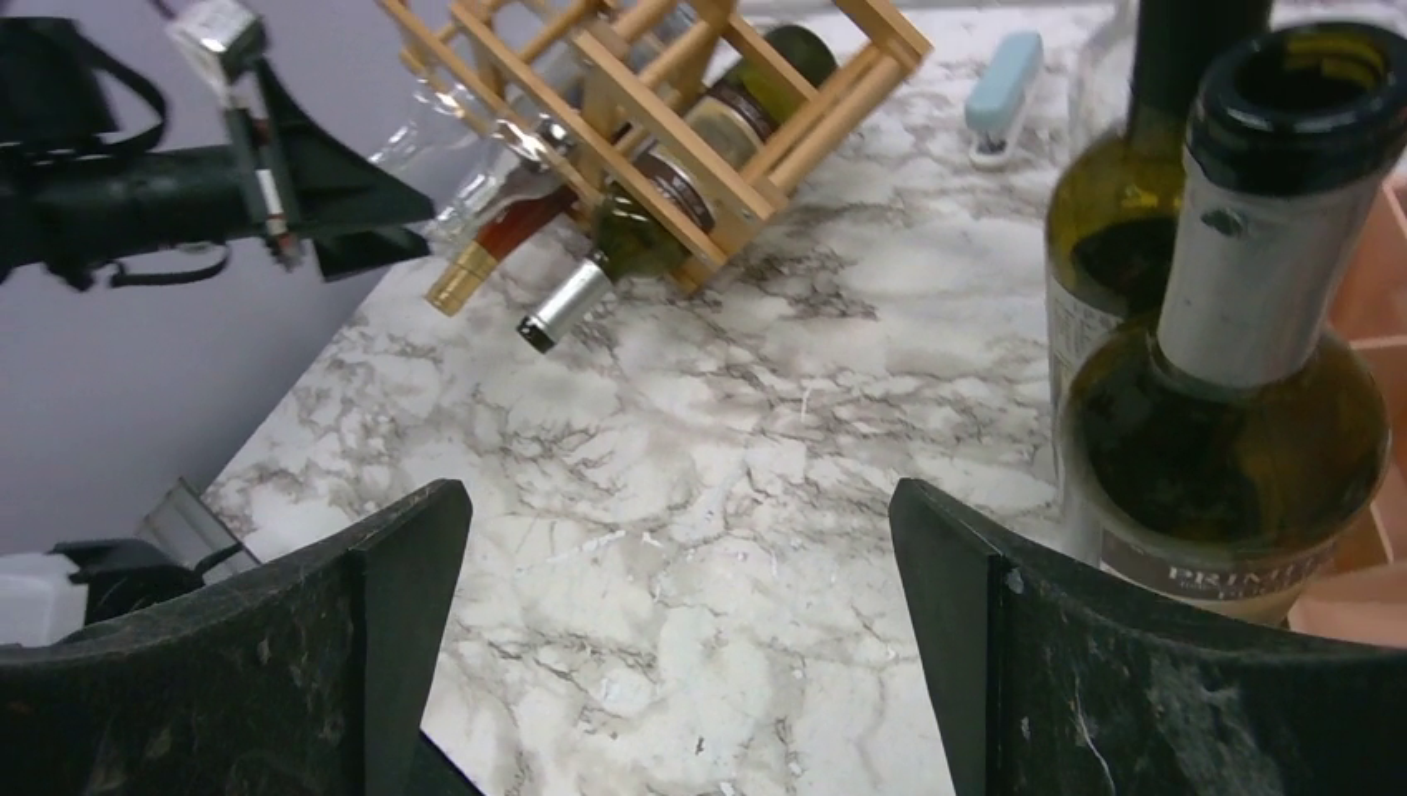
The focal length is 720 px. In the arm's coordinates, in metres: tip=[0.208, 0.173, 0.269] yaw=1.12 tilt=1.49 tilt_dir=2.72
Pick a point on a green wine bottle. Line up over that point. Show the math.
Green wine bottle: pixel (745, 106)
Spot straight below the gripper: (913, 728)
Offset right in the image ~ -0.028 m
Offset up in the image ~ 0.372 m
Image right, in the arm's axes = (cos(yaw), sin(yaw)) = (cos(1.12), sin(1.12)) = (0.436, 0.900)
Image up, in the arm's axes = (-sin(yaw), cos(yaw)) = (-0.900, 0.436)
Move = offset right * image right + offset up * image up = -0.028 * (0.436, 0.900) + 0.372 * (-0.900, 0.436) = (-0.347, 0.137) m
New position = tip + move = (0.208, 0.173) + (-0.347, 0.137) = (-0.139, 0.310) m
Distance to move = sqrt((-0.347)**2 + 0.137**2) = 0.373 m
Lined up to begin with (within 0.02 m)? 0.373 >= 0.02, so no
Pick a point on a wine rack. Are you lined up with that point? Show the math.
Wine rack: pixel (642, 98)
Spot straight below the gripper: (913, 728)
Offset right in the image ~ -0.046 m
Offset up in the image ~ 0.242 m
Image right, in the arm's axes = (cos(yaw), sin(yaw)) = (cos(1.12), sin(1.12)) = (0.436, 0.900)
Image up, in the arm's axes = (-sin(yaw), cos(yaw)) = (-0.900, 0.436)
Move = offset right * image right + offset up * image up = -0.046 * (0.436, 0.900) + 0.242 * (-0.900, 0.436) = (-0.238, 0.064) m
New position = tip + move = (0.208, 0.173) + (-0.238, 0.064) = (-0.030, 0.237) m
Distance to move = sqrt((-0.238)**2 + 0.064**2) = 0.246 m
Lined up (within 0.02 m)? 0.246 >= 0.02, so no
